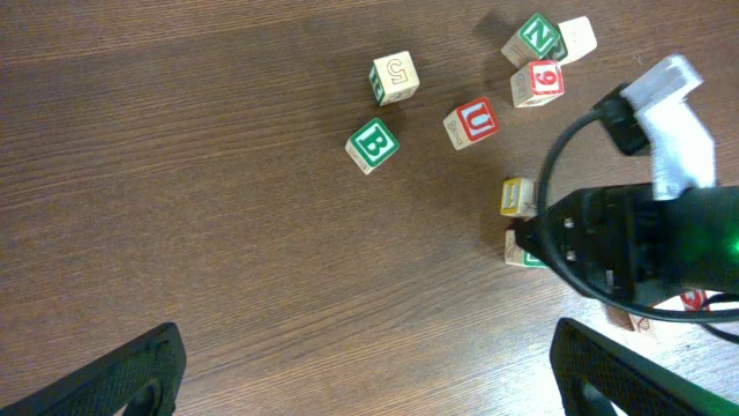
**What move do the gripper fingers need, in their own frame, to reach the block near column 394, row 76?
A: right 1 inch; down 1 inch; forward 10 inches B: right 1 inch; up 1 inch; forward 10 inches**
B

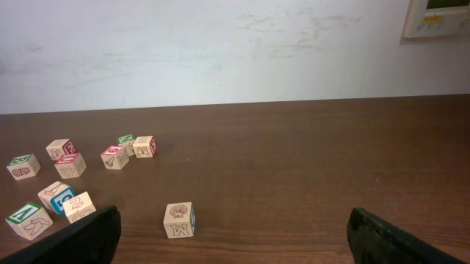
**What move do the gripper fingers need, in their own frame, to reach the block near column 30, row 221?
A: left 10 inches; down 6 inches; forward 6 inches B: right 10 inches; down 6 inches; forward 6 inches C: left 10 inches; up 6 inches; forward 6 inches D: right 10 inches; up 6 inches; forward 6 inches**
A

